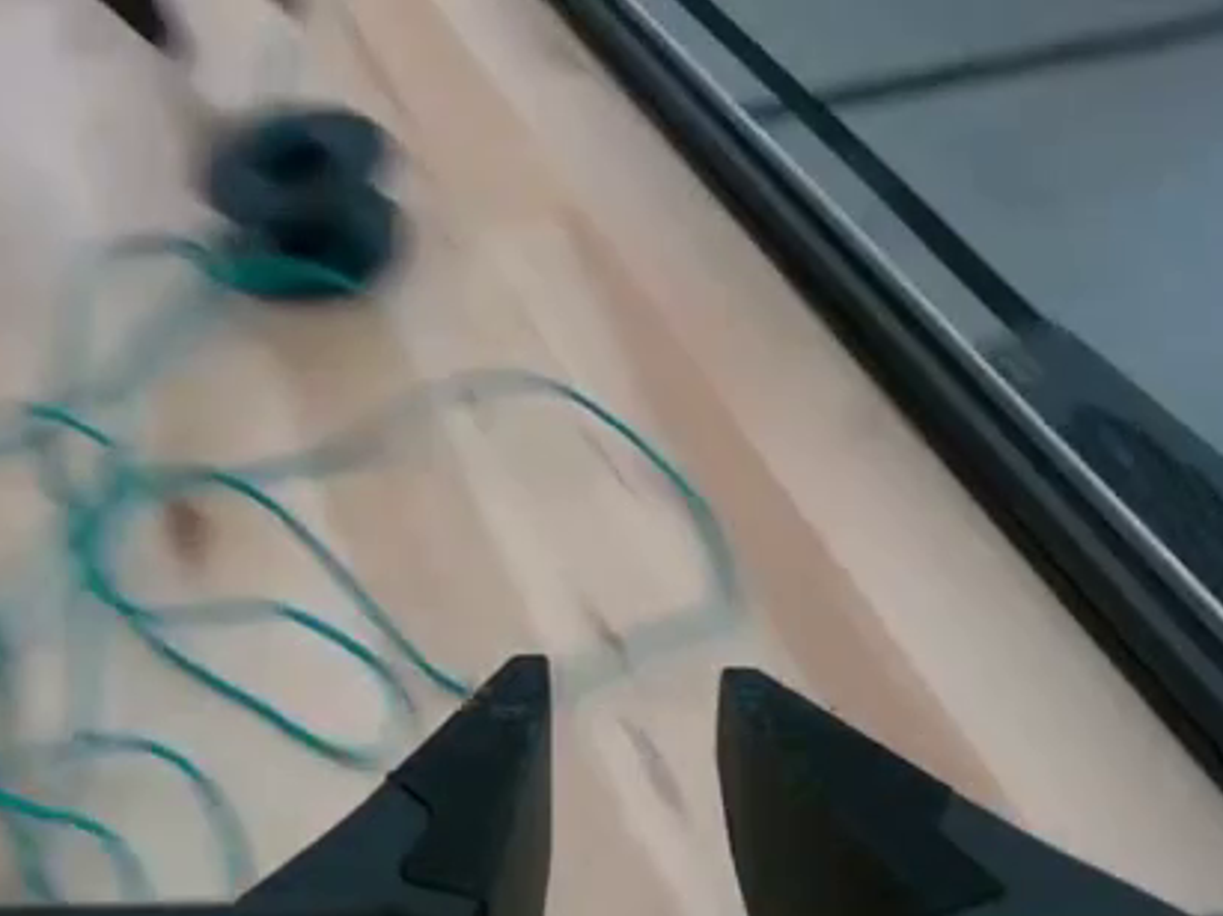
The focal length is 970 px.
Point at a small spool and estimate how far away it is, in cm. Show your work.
Location: (296, 162)
Edge pixels: (302, 111), (302, 298)
Span in pixels = 298 − 111 = 187 px
True span ≈ 6.4 cm
Depth = focal length × true span ÷ span in pixels = 970 × 6.4 ÷ 187 = 33.2 cm
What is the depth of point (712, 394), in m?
0.315
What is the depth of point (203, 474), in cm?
28.9
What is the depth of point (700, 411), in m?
0.310
